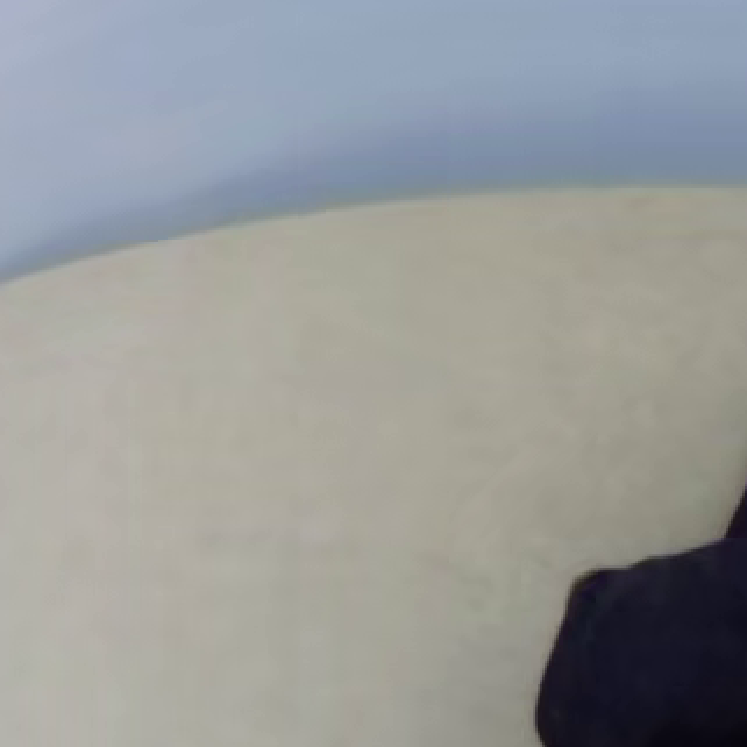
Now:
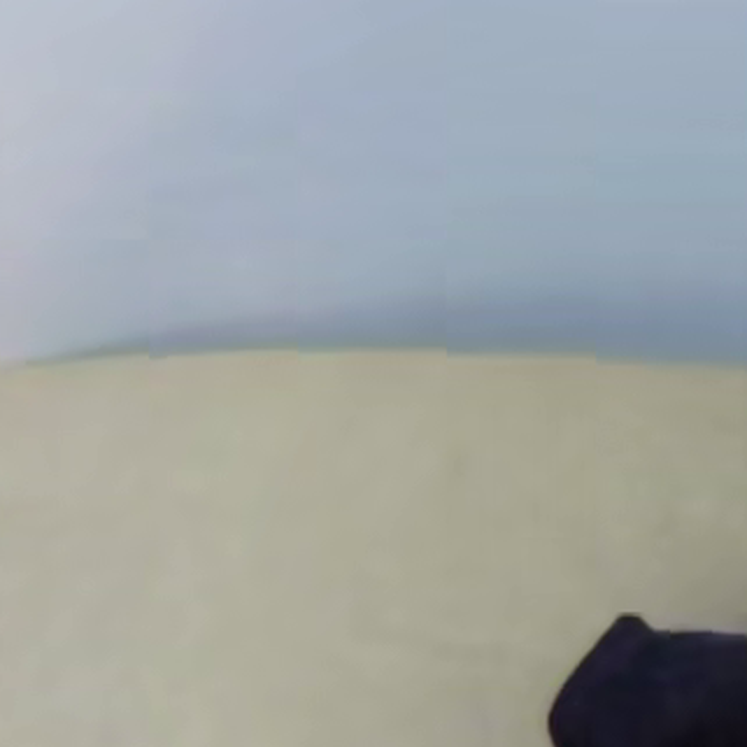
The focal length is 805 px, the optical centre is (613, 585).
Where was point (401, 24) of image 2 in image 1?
out of view
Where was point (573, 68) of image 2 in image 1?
out of view
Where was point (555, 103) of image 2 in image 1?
out of view
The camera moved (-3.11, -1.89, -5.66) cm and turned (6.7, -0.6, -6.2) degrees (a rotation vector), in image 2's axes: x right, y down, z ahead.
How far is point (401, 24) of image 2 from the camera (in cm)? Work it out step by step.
Match in image 1: out of view, so can't triangulate
Depth by eye ≈ 22.3 cm
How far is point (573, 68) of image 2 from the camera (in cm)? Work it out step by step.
Match in image 1: out of view, so can't triangulate
Depth by eye ≈ 24.5 cm
